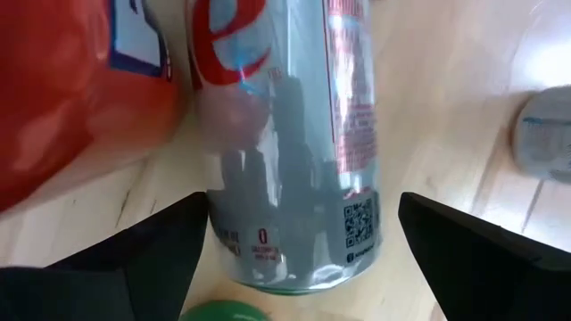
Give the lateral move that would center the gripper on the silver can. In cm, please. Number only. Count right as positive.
-0.7
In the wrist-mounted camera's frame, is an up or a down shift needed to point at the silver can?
up
